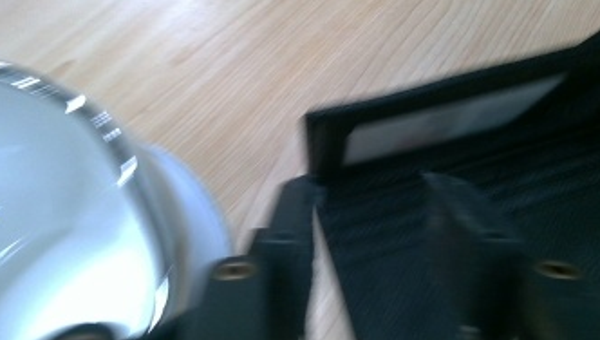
Camera distance of pixel (x=353, y=169)? Report lengths in cm. Return JSON.
=> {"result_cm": 18.5}
Pixel (x=125, y=91) vs pixel (x=450, y=163), which is nearer the lens? Return JSON.
=> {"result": "pixel (x=450, y=163)"}
In terms of distance from the camera, by what margin does pixel (x=172, y=125) exceed pixel (x=24, y=122)? Report lengths in cm. Return JSON.
=> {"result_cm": 9.8}
Range to pixel (x=394, y=80)? Report lengths in cm. Return JSON.
=> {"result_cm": 23.5}
please estimate depth for pixel (x=434, y=2)
Report lengths in cm. Return JSON.
=> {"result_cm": 26.1}
